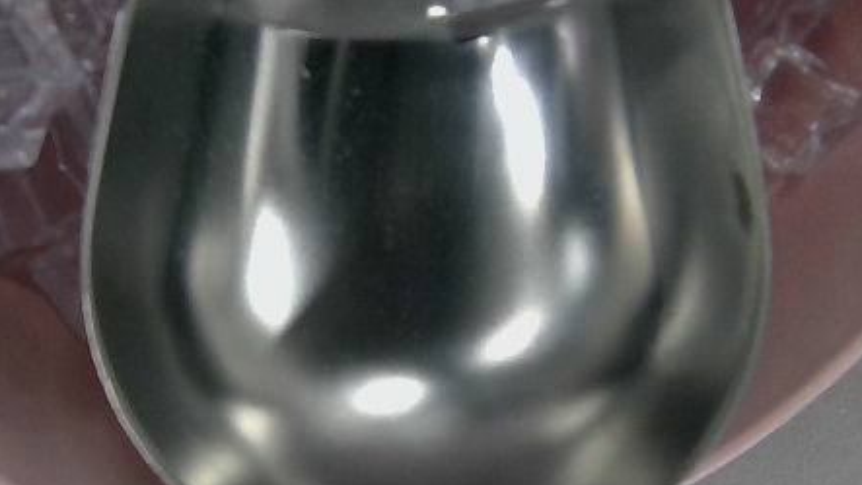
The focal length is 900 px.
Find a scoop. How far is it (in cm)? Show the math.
Position in the image: (425, 267)
Edges: (100, 370), (744, 370)
Span in the image = 744 - 100 = 644 px
Actual span ~ 9.6 cm
Distance from the camera = focal length * actual span / span in the image = 900 * 9.6 / 644 = 13.4 cm
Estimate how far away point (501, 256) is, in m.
0.144
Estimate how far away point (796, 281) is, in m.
0.163
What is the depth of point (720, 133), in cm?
14.2
